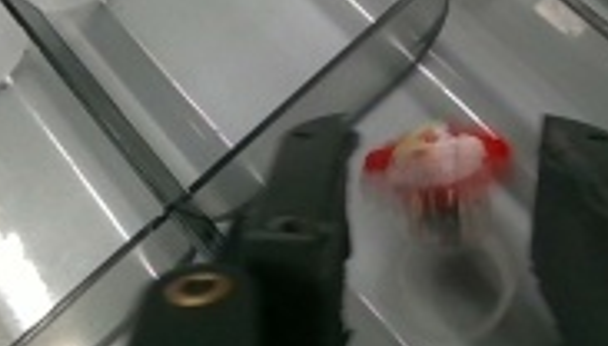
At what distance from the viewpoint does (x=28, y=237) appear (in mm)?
148

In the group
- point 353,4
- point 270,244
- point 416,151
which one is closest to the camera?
point 270,244

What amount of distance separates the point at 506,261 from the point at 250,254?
0.063 meters

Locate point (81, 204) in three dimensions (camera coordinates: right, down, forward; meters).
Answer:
(-0.043, 0.006, 0.146)

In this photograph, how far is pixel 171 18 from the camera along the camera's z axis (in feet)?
0.500

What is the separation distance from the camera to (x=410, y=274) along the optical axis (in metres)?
0.127

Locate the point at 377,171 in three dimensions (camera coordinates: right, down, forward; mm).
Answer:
(13, 0, 129)

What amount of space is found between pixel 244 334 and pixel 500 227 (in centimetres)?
7.4

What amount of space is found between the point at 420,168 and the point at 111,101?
0.066 m

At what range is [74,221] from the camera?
146mm

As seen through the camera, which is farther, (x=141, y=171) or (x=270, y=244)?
(x=141, y=171)

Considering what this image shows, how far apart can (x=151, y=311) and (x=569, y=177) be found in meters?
0.048

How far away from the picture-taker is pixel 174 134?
145 millimetres

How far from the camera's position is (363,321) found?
12.7cm

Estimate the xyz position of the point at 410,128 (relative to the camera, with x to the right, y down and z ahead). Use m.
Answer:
(0.020, -0.008, 0.134)

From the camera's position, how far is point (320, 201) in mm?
83

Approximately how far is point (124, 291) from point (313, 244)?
2.53 inches

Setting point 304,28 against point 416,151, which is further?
point 304,28

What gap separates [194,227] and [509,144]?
0.058 metres

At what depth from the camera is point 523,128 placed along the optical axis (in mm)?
128

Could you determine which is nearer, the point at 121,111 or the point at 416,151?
the point at 416,151

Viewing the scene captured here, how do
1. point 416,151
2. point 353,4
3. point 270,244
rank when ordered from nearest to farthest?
point 270,244 → point 416,151 → point 353,4

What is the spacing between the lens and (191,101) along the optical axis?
14.6 centimetres
